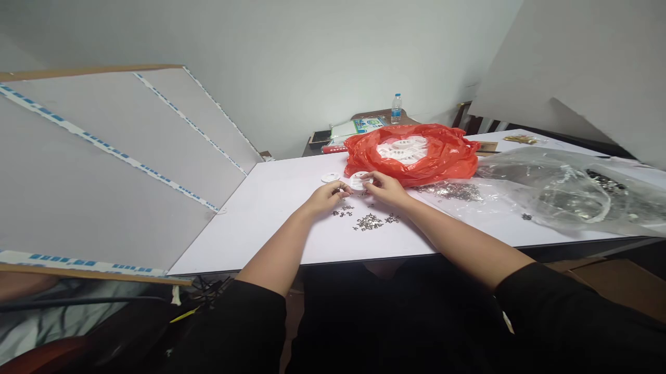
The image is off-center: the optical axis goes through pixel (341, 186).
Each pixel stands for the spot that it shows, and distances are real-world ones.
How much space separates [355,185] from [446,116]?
1.353 meters

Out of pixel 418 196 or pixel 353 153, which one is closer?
pixel 418 196

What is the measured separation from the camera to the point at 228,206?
0.546 m

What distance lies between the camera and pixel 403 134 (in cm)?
59.9

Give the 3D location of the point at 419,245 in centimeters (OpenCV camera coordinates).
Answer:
(15.8, 16.0, 33.3)

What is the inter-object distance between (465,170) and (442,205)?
0.143m

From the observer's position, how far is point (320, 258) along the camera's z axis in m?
0.341

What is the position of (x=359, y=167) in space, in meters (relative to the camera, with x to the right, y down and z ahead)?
(0.055, -0.081, 0.516)

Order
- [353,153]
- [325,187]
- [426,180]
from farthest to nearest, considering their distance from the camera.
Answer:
[353,153] > [426,180] > [325,187]

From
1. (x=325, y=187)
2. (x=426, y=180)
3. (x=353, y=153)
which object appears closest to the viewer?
(x=325, y=187)

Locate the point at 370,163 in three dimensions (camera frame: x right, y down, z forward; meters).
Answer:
(0.077, -0.082, 0.446)

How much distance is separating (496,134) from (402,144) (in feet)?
1.587

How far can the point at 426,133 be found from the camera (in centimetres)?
63.3

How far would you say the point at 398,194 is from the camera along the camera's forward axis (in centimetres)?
34.9

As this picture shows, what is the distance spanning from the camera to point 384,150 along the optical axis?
57.2cm

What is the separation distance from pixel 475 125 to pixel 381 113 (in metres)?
0.785

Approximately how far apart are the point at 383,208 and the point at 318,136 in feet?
3.472

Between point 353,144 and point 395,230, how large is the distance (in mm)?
396

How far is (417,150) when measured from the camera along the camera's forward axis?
51.4 centimetres

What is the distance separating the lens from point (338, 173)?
588 millimetres

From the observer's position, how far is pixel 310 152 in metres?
1.094
